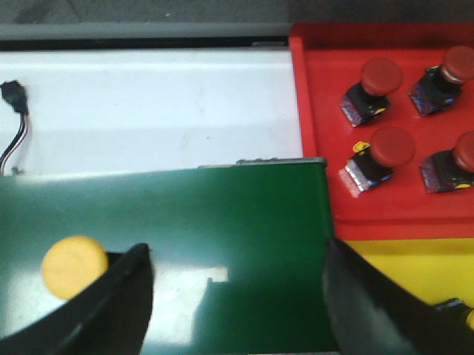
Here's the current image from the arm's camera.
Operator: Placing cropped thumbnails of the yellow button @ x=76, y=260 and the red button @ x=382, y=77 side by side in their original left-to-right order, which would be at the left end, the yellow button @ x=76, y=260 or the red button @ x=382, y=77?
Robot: the yellow button
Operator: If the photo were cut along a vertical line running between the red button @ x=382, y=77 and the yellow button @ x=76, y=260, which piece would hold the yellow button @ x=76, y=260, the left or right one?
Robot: left
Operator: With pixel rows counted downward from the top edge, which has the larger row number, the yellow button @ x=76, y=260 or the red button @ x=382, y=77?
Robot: the yellow button
